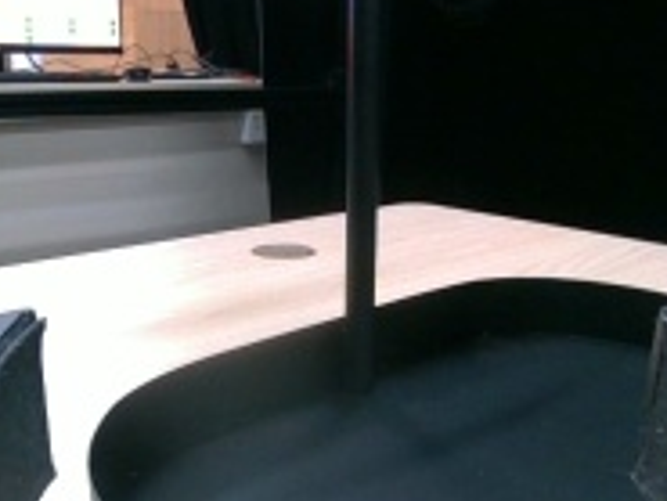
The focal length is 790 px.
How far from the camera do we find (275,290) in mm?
484

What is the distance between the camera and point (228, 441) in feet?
0.91

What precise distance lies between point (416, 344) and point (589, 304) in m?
0.10

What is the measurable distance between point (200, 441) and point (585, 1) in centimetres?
98.4

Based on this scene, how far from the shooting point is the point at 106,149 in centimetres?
154.0

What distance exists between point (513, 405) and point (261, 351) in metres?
0.11

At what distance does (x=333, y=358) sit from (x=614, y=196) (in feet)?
2.80

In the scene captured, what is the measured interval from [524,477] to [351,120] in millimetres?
143

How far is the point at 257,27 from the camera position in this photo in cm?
171.1

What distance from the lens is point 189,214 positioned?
66.59 inches

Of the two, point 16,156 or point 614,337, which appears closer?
point 614,337

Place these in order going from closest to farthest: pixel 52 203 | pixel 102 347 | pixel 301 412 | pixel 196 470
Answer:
pixel 196 470
pixel 301 412
pixel 102 347
pixel 52 203

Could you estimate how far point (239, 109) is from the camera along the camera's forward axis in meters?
1.57

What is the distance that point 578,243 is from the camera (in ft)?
2.13

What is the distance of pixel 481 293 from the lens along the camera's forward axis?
0.39 metres

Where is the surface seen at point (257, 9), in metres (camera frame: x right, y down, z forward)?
(-0.160, -0.496, 1.643)

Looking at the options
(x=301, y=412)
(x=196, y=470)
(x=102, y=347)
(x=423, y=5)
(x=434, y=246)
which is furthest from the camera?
(x=423, y=5)

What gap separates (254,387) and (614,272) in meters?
0.35

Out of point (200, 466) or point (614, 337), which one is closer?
point (200, 466)

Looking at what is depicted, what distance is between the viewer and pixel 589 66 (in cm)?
109.4

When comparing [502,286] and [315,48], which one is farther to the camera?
[315,48]

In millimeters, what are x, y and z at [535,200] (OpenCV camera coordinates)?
(292, -72, 1181)

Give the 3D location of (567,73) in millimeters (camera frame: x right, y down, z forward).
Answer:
(317, -240, 1121)
